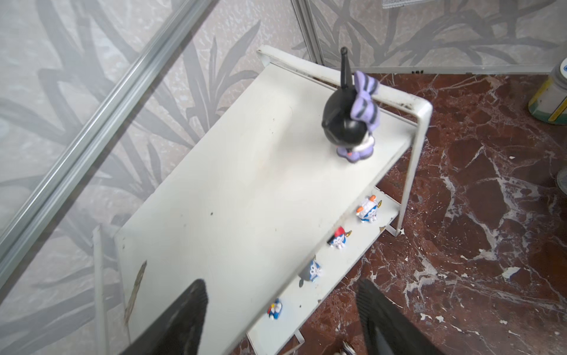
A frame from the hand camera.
1. How far away does the side panel at x=420, y=122 sit from the point where this was shot in centimetres?
13.1
2. Which of these is closer to the viewer: the shelf at x=245, y=184 or the bow figurine at x=352, y=126?
bow figurine
3. Depth to the surface at x=90, y=323, please. (in centimetres)
39.5
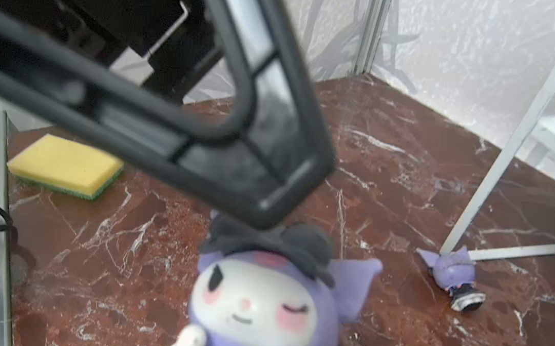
4. How far away does the surface at x=499, y=137 sit from the point where this was shot in centimetres?
64.7
5. Which of these is closer to the viewer: the surface at x=545, y=136 or the surface at x=478, y=103?
surface at x=545, y=136
6. Depth to the surface at x=445, y=59, please. (in centimetres)
71.0
